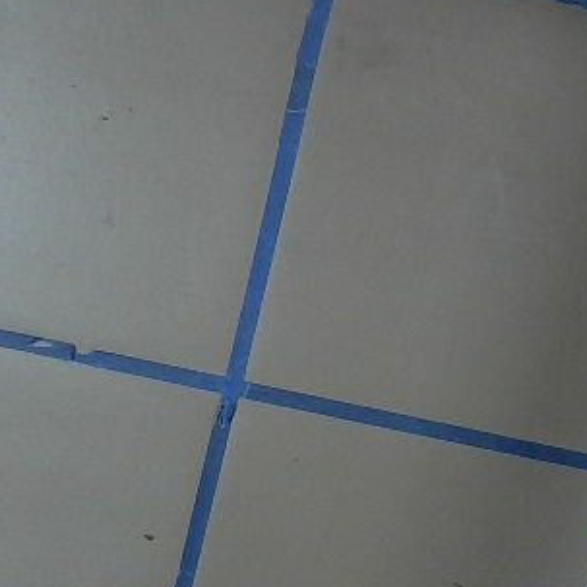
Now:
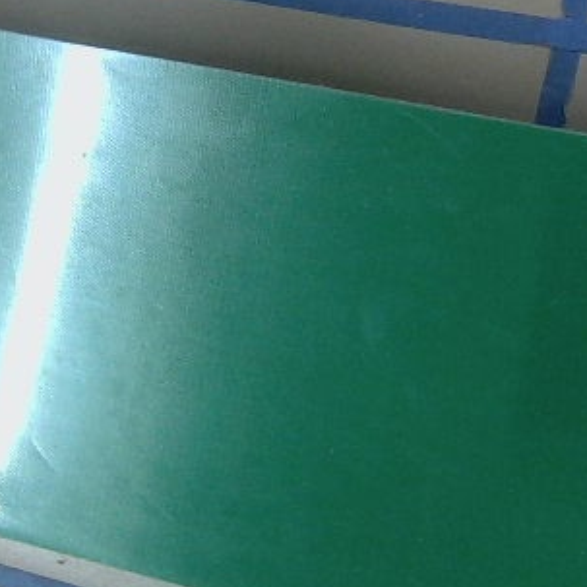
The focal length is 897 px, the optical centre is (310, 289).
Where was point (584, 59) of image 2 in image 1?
out of view
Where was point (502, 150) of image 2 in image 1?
out of view
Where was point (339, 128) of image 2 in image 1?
out of view
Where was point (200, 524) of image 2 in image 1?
out of view
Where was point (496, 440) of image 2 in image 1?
out of view
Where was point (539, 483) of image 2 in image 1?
out of view
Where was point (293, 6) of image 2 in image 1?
out of view
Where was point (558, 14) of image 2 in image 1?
out of view
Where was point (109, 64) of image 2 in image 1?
out of view
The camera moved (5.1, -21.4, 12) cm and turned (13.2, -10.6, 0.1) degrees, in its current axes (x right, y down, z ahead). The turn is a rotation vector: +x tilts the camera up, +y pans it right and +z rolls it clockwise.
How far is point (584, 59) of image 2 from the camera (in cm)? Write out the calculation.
In image 1: out of view, so can't triangulate
Depth by eye ≈ 30.3 cm
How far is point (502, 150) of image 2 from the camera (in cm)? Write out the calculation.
In image 1: out of view, so can't triangulate
Depth by eye ≈ 24.5 cm
